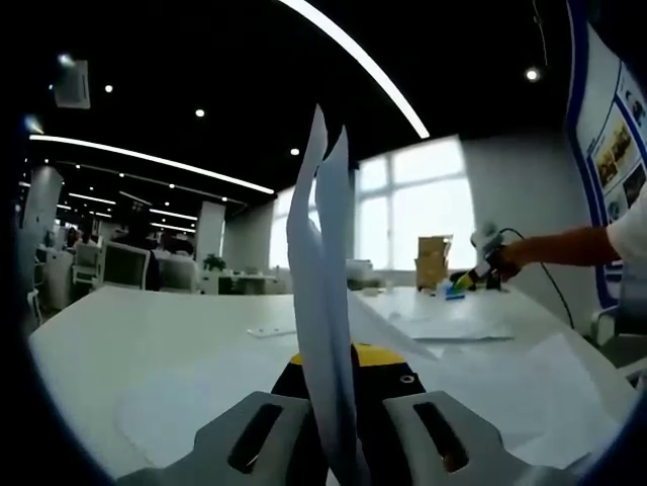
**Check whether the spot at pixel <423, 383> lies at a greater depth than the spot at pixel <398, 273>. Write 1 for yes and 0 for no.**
0

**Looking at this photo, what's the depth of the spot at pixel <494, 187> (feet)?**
6.6 ft

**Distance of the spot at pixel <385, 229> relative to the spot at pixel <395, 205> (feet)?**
1.2 ft

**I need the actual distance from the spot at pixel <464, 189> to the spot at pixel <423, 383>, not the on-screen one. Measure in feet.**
8.7 ft

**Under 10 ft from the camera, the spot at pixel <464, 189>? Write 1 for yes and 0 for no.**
1

